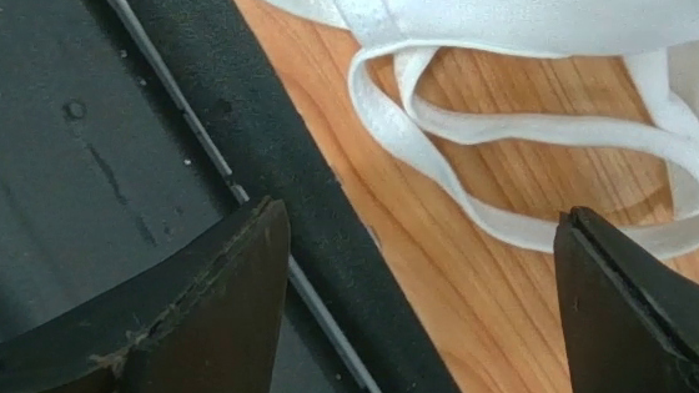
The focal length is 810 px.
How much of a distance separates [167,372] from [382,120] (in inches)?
3.72

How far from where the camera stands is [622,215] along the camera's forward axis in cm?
17.6

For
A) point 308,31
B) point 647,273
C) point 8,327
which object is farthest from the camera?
point 8,327

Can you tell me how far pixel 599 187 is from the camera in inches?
6.89

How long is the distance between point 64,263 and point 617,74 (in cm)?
13.1

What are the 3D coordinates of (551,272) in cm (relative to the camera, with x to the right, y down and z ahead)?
(4.6, 1.7, 18.1)

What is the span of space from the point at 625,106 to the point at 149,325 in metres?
0.118

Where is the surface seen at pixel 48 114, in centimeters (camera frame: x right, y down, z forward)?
(-6.6, -1.9, 18.3)

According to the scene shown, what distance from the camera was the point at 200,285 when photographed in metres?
0.108

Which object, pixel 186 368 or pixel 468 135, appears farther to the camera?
pixel 468 135

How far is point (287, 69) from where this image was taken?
0.177 meters

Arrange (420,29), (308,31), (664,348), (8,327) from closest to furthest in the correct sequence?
(664,348) < (420,29) < (308,31) < (8,327)

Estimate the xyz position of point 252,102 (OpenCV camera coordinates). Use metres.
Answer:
(-0.021, -0.021, 0.181)

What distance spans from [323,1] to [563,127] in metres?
0.055

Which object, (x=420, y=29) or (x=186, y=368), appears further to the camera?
(x=420, y=29)

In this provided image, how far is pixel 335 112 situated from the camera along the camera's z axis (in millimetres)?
178

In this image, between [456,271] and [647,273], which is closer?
[647,273]

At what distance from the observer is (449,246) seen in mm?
183

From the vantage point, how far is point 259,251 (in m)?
0.133

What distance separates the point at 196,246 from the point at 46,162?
0.245 ft

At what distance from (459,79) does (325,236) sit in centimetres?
4.7

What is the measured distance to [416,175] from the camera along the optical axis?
0.179m

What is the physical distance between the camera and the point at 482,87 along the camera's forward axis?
173 millimetres
